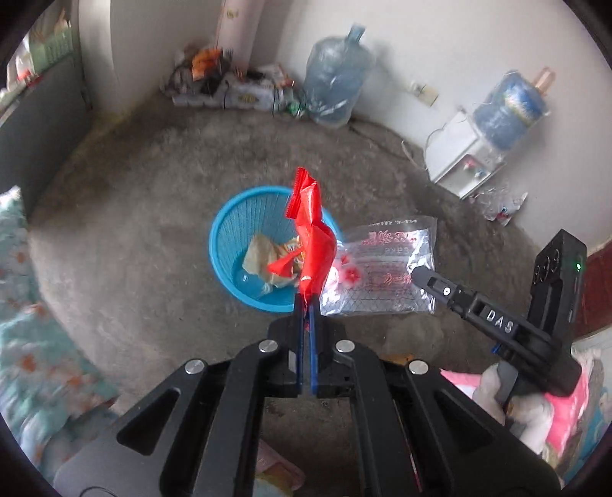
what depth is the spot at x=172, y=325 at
19.3 inches.

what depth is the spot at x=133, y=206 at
22.5 inches.

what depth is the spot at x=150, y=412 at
1.8 inches.

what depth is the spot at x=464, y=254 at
36.1 inches.

